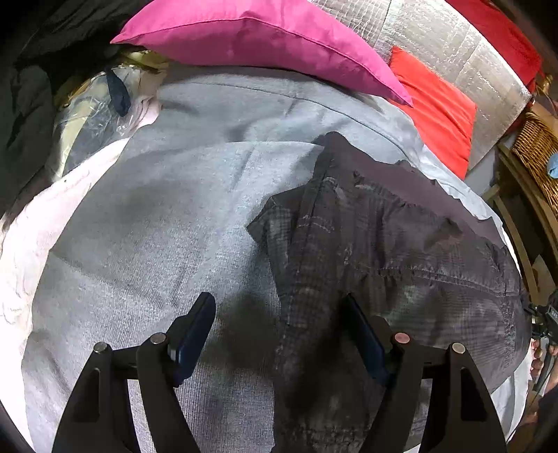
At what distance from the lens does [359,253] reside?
14.5cm

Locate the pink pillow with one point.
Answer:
[265,42]

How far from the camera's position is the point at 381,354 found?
6.9 centimetres

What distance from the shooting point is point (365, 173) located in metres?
0.192

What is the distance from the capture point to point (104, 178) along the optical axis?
0.186 meters

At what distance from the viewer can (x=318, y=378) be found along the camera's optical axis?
0.319ft

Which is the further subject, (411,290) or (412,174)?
(412,174)

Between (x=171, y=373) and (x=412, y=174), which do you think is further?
(x=412, y=174)

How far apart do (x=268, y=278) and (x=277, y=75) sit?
0.255 meters

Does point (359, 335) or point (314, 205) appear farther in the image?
point (314, 205)

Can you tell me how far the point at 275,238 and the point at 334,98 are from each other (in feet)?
0.765

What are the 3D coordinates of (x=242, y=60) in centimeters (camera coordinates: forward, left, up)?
(18.5, 4.1, 21.1)

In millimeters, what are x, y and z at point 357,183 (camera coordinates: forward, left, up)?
(180, -72, 51)

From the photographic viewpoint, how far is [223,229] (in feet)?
0.585

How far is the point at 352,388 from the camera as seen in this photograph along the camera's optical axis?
96 mm

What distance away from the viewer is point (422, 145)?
1.220ft

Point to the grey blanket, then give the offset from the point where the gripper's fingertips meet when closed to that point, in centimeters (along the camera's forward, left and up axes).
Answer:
(157, 223), offset (3.7, 10.6, 4.8)

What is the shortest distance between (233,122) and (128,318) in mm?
248

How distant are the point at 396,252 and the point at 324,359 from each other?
97 millimetres
